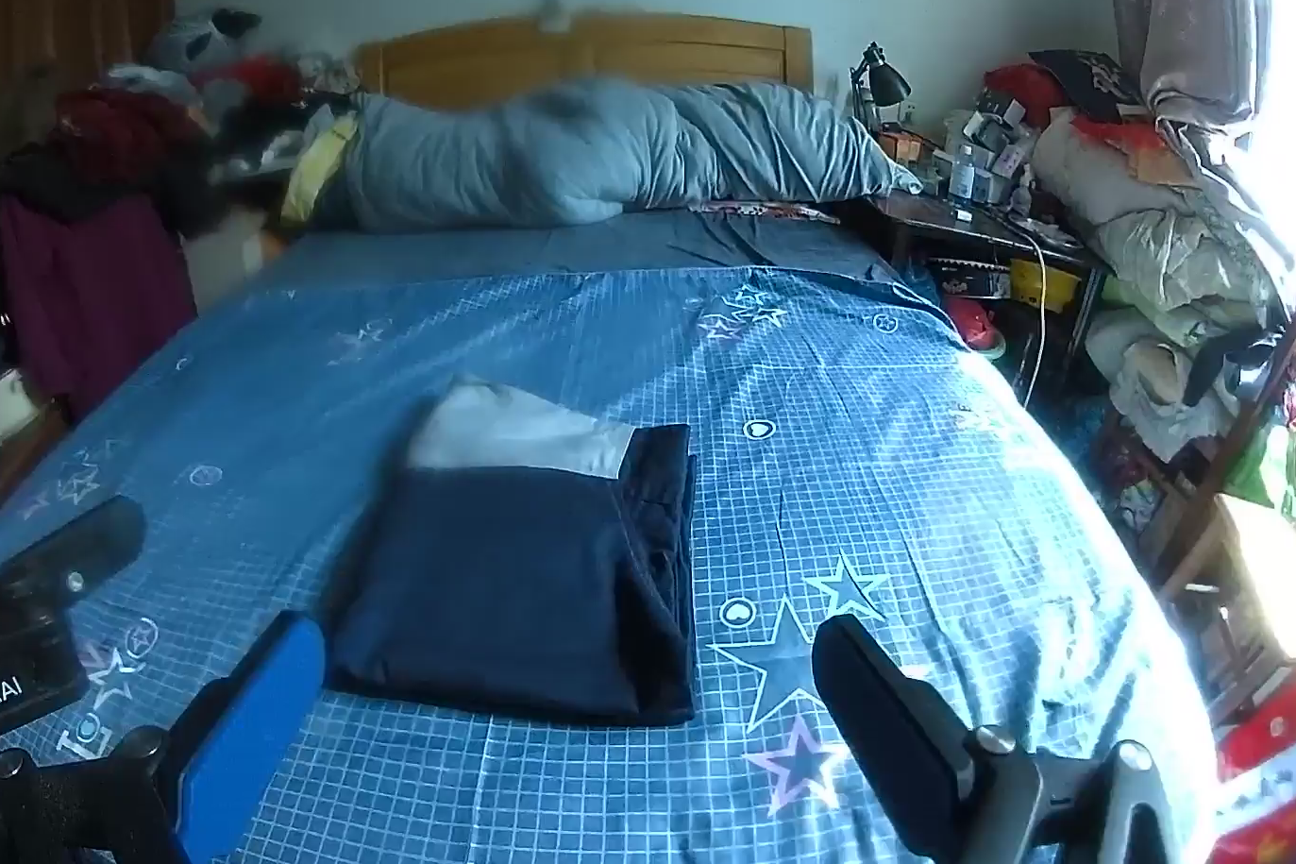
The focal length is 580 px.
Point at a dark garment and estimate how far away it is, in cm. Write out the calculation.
Pixel: (510, 590)
Endpoints: (359, 577), (690, 575)
Size in pixels = sqrt((690 - 359)^2 + (577 - 575)^2) = 331 px
Physical size ≈ 26.0 cm
Depth = focal length * physical size / size in pixels = 580 * 26.0 / 331 = 45.6 cm
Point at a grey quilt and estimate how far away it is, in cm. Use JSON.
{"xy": [578, 151], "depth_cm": 116.1}
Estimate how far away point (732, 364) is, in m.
0.743
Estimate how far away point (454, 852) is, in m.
0.287
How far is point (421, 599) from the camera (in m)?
0.406
